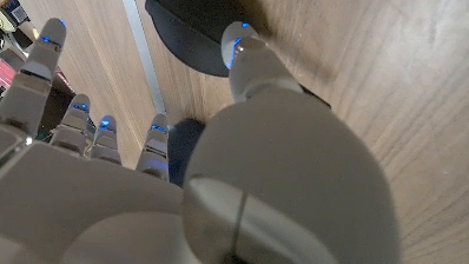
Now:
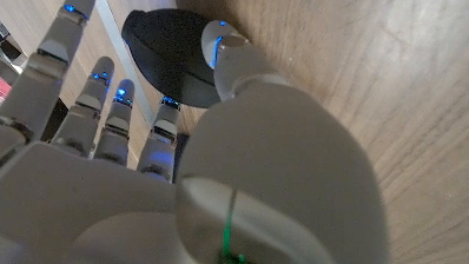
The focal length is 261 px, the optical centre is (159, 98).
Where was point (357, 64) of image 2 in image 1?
[363, 37]
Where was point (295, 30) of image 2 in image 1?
[306, 4]
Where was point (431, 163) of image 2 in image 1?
[429, 138]
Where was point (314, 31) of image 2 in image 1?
[324, 5]
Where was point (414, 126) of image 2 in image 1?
[413, 100]
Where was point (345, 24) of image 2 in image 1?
out of view
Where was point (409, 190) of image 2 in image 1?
[407, 169]
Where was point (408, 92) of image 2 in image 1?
[408, 65]
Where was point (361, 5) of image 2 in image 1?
out of view
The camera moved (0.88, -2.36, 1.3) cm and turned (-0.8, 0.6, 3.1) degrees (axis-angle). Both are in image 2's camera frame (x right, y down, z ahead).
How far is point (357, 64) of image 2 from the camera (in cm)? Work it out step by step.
In image 1: (363, 37)
Lens distortion: small, but non-square pixels can throw off triangulation
Estimated depth ≈ 13.7 cm
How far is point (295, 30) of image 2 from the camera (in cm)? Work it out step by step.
In image 1: (306, 4)
Lens distortion: small, but non-square pixels can throw off triangulation
Estimated depth ≈ 14.3 cm
